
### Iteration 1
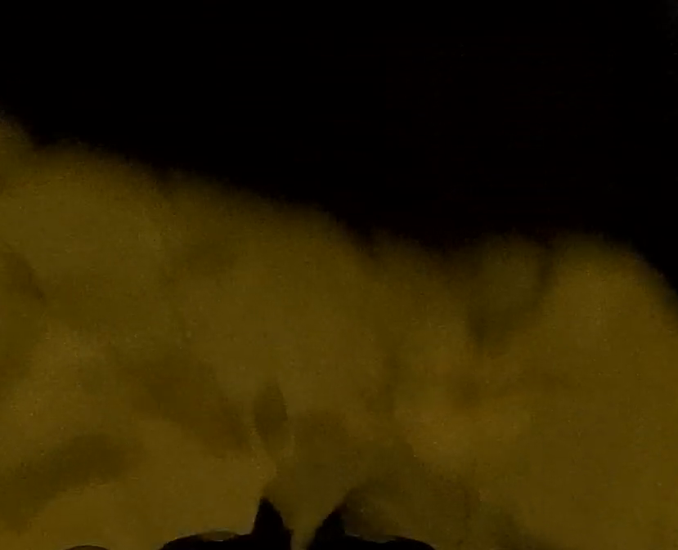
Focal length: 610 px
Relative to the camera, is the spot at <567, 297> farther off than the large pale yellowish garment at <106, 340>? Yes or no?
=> yes
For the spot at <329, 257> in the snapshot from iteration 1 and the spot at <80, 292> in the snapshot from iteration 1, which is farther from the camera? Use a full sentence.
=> For the spot at <329, 257> in the snapshot from iteration 1 versus the spot at <80, 292> in the snapshot from iteration 1, the deeper object is the spot at <329, 257> in the snapshot from iteration 1.
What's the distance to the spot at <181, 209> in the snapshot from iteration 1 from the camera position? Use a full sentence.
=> Looking through the camera, the spot at <181, 209> in the snapshot from iteration 1 is about 27.9 cm away.

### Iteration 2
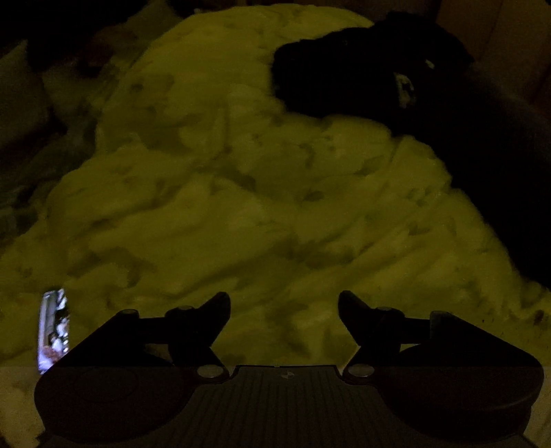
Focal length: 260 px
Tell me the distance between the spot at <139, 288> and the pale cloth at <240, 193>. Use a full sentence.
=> The straight-line distance between the spot at <139, 288> and the pale cloth at <240, 193> is 17.4 cm.
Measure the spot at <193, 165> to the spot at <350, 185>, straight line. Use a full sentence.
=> From the spot at <193, 165> to the spot at <350, 185> it is 20.6 cm.
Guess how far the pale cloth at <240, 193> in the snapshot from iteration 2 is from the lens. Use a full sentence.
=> In camera coordinates, the pale cloth at <240, 193> in the snapshot from iteration 2 has a depth of 31.8 cm.

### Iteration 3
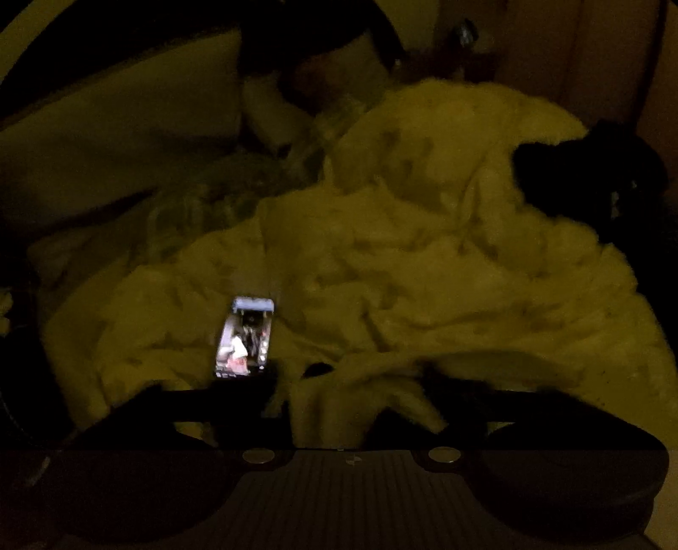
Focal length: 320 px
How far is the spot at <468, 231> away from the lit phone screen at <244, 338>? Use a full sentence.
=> In the real scene, the spot at <468, 231> and the lit phone screen at <244, 338> are separated by 36.7 cm, point to point.

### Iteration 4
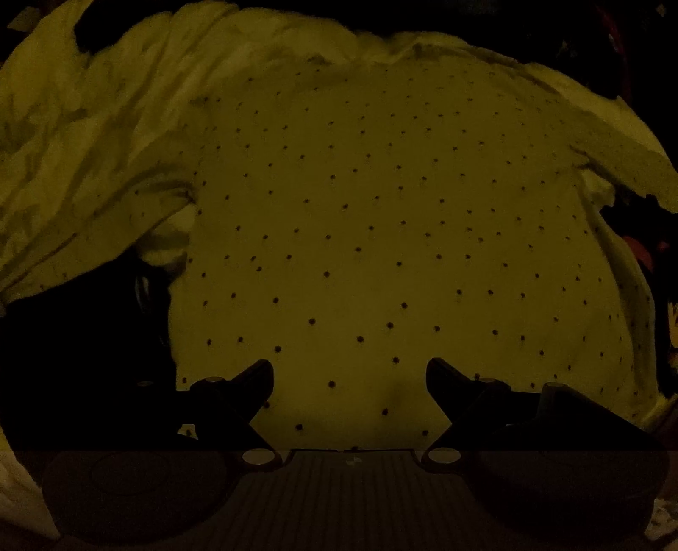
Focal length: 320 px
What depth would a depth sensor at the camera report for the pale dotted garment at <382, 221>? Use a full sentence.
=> The distance between the lens and the pale dotted garment at <382, 221> is 24.4 cm.
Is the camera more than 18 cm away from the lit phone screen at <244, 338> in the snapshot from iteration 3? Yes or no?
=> yes
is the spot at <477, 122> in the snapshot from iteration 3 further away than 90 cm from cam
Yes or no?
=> no
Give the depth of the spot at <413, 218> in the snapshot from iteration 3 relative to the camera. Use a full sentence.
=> The range from the camera to the spot at <413, 218> in the snapshot from iteration 3 is 46.9 cm.
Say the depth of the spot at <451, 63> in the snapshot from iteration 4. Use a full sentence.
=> The z-distance from the camera to the spot at <451, 63> in the snapshot from iteration 4 is 33.0 cm.
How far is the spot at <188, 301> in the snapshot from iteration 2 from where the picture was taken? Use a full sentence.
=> The distance from the camera to the spot at <188, 301> in the snapshot from iteration 2 is 27.4 cm.
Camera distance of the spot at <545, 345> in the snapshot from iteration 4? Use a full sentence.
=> The picture puts the spot at <545, 345> in the snapshot from iteration 4 at a depth of 21.0 cm.
